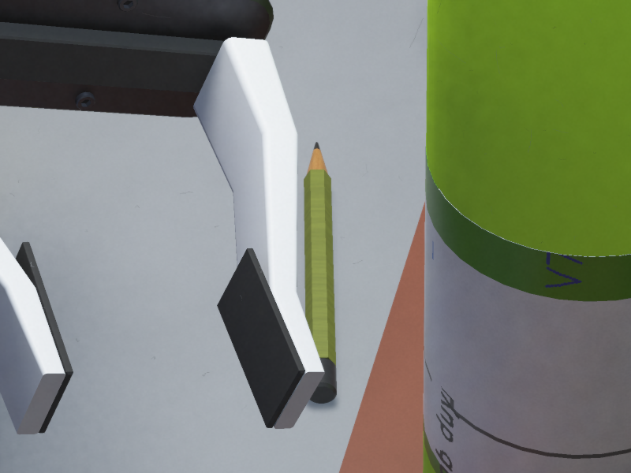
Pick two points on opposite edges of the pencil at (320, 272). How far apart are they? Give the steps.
Real span: about 1.0 cm
Opposite edges: (306, 273), (333, 272)
Span in the image = sqrt((333 - 306)^2 + (273 - 272)^2) = 27 px
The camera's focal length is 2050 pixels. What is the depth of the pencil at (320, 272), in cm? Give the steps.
Distance = focal length * real span / span in the image = 2050 * 1.0 / 27 = 75.9 cm
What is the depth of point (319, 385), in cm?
70.8
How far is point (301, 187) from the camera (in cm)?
80.1
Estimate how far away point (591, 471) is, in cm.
59.3
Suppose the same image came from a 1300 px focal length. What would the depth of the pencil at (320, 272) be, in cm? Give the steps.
Distance = focal length * real span / span in the image = 1300 * 1.0 / 27 = 48.1 cm
